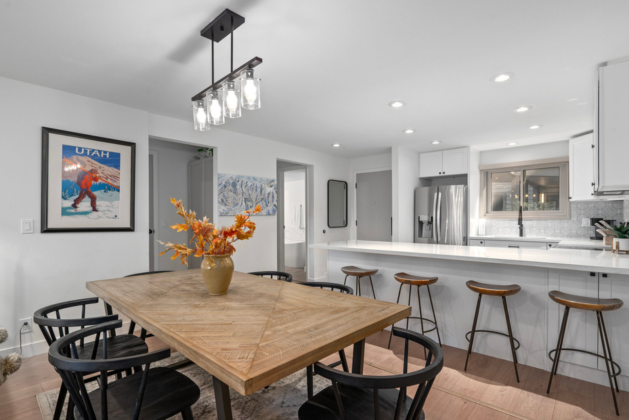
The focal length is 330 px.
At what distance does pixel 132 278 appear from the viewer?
7.89 feet

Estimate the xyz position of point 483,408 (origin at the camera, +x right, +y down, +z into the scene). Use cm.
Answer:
(105, 123, 198)

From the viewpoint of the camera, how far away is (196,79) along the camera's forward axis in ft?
8.99

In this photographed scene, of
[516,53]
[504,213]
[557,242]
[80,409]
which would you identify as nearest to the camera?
[80,409]

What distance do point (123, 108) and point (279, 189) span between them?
297cm

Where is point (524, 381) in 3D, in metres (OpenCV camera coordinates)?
(1.51, 1.24, 2.30)

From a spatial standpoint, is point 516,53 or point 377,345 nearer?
point 516,53

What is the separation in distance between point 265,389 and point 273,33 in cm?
231

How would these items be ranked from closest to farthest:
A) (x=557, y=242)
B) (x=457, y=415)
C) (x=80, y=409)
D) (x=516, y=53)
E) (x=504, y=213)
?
(x=80, y=409) < (x=457, y=415) < (x=516, y=53) < (x=557, y=242) < (x=504, y=213)

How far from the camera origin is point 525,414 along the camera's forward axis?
1899mm

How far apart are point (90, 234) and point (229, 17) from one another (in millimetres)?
2463

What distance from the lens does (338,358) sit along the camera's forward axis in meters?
2.67

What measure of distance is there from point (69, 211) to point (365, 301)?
2852 millimetres

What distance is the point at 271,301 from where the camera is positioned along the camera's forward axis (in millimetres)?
1723

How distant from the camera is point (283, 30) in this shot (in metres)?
2.03

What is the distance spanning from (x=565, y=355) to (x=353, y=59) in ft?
8.77

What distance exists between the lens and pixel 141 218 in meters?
3.48

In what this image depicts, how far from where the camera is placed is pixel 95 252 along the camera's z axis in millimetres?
3160

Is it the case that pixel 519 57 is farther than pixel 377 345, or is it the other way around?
pixel 377 345

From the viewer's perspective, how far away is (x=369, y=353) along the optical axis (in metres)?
2.80

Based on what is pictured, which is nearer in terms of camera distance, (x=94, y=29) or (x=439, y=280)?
(x=94, y=29)

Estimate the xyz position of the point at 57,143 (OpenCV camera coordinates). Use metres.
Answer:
(-2.26, -0.58, 2.95)

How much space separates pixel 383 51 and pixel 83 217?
2.98 meters
